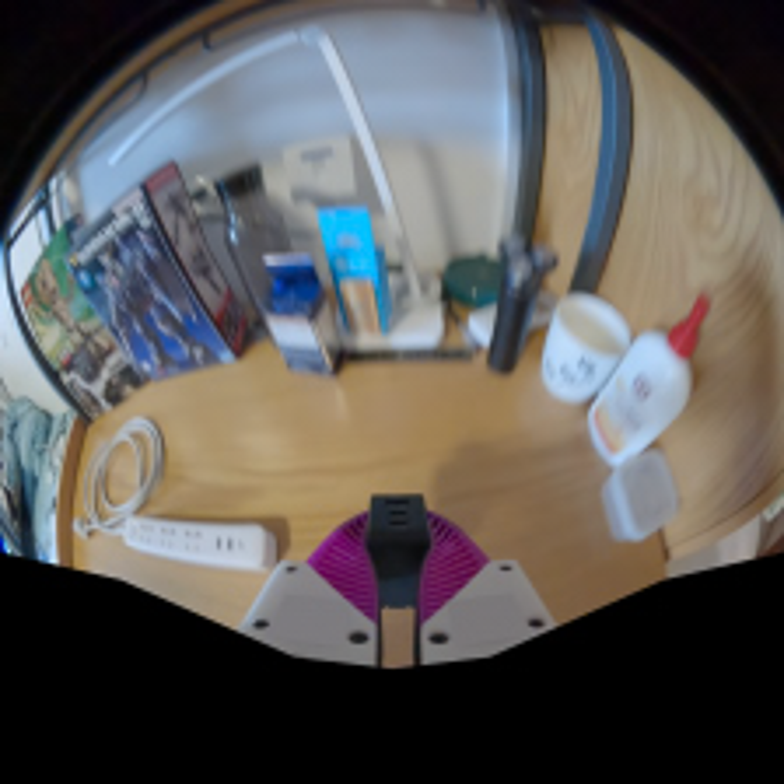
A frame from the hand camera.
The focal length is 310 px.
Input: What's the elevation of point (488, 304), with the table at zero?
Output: 1.8 cm
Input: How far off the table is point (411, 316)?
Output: 2.5 cm
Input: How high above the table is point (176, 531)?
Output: 2.8 cm
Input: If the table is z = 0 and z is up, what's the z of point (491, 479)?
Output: 0.0 cm
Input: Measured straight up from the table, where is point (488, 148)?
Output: 21.5 cm
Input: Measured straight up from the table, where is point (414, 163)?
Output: 18.7 cm
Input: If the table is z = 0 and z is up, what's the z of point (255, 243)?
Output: 16.6 cm
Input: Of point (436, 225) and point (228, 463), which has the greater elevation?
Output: point (436, 225)
